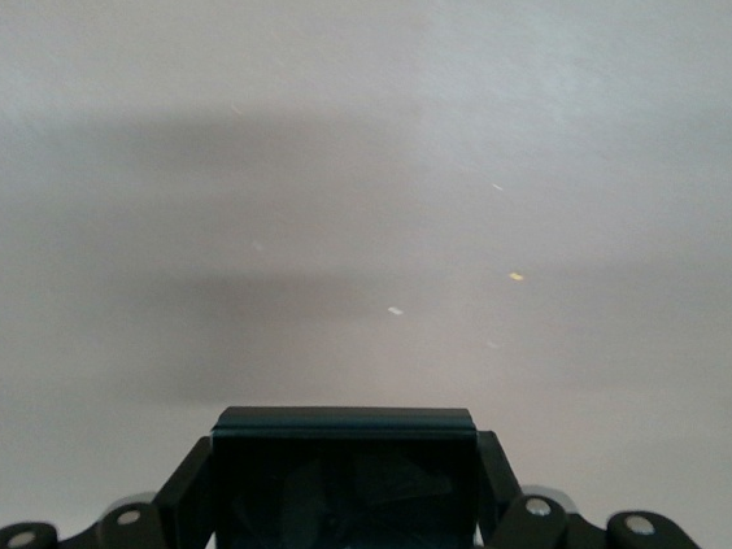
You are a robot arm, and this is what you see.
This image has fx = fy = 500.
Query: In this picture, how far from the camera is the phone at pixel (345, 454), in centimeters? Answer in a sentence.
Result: The camera sees the phone at pixel (345, 454) at a depth of 13.6 cm.
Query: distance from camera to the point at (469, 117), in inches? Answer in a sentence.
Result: The point at (469, 117) lies at roughly 11.6 in from the camera.
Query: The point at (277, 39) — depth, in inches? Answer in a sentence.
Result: Looking through the camera, the point at (277, 39) is about 11.0 in away.
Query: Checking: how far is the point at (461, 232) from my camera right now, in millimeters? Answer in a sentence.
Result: Along the camera's viewing axis, the point at (461, 232) is 316 mm out.
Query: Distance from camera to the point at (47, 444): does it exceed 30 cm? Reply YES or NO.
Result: YES
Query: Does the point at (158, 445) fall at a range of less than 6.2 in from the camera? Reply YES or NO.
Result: NO
